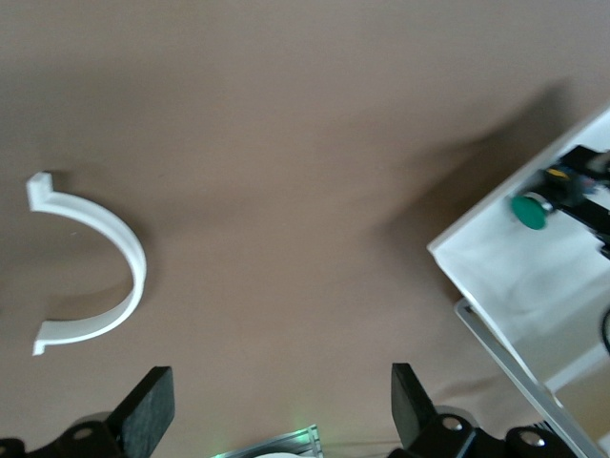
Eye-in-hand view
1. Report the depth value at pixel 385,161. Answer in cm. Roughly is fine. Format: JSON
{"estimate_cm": 39}
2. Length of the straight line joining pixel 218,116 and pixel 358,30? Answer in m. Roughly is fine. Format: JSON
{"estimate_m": 0.14}
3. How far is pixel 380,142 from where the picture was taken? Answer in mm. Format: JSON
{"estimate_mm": 374}
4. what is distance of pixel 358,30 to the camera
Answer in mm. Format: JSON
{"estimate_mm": 315}
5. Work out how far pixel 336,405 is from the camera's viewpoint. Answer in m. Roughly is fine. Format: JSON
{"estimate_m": 0.59}
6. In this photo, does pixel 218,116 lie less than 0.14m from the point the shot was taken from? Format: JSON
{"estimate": false}
